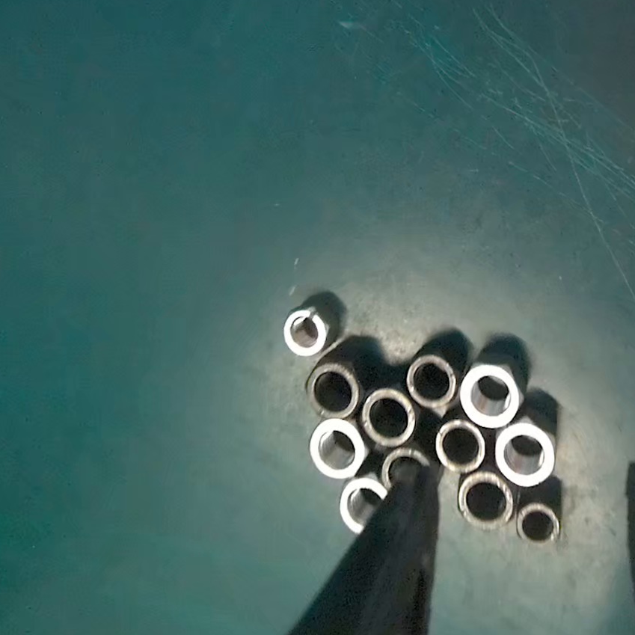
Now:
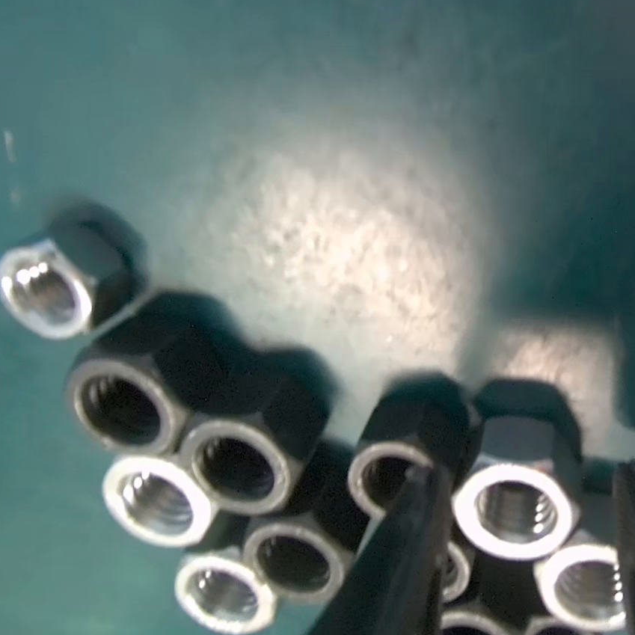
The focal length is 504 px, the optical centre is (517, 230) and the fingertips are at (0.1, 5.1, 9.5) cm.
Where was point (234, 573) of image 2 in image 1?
[371, 488]
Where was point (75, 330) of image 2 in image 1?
[316, 350]
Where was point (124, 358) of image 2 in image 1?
[339, 363]
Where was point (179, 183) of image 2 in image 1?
[369, 282]
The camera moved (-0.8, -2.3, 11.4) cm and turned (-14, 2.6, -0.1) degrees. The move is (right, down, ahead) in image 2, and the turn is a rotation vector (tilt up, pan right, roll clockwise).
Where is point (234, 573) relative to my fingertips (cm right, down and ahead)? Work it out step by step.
In image 1: (371, 488)
Lens distortion: small
Without the rotation = (371, 488) rotated by (14, -2.6, 0.1) degrees = (359, 349)
Shift in y = 349 − 573 = -224 px
Pixels from centre = 349 − 230 = 119 px
Depth = (focal length × move down − pixels from centre × move ahead) ÷ shift = (504 × (-2.3) − 119 × 11.4) ÷ (-224) = (-1159.2 − 1356.6) ÷ (-224) = -2515.8 ÷ (-224) = 11.2 cm
Right of the camera ≈ -6.3 cm
Down from the camera ≈ 7.1 cm
Offset = (right, down, depth) − fingertips = (-6.3, 7.1, 11.2) − (0.1, 5.1, 9.5) = (-6.4, 2.0, 1.7) cm
Is that point where the fingertips would close? no
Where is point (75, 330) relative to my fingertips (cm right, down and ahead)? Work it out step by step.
In image 1: (316, 350)
Lens distortion: small
Without the rotation = (316, 350) rotated by (14, -2.6, 0.1) degrees = (295, 225)
Shift in x = 295 − 75 = 220 px
Pixels from centre = 295 − 517 = -222 px
Depth = (focal length × move right − pixels from centre × move ahead) ÷ shift = (504 × (-0.8) − (-222) × 11.4) ÷ 220 = (-403.2 − (-2530.8)) ÷ 220 = 2127.6 ÷ 220 = 9.7 cm
Right of the camera = (x − centre x) × depth ÷ focal length = (75 − 517) × 9.7 ÷ 504 = -8.5 cm
Down from the camera = (y − centre y) × depth ÷ focal length = (330 − 230) × 9.7 ÷ 504 = 1.9 cm
Offset = (right, down, depth) − fingertips = (-8.5, 1.9, 9.7) − (0.1, 5.1, 9.5) = (-8.6, -3.2, 0.2) cm
Is that point where the fingertips would close? no
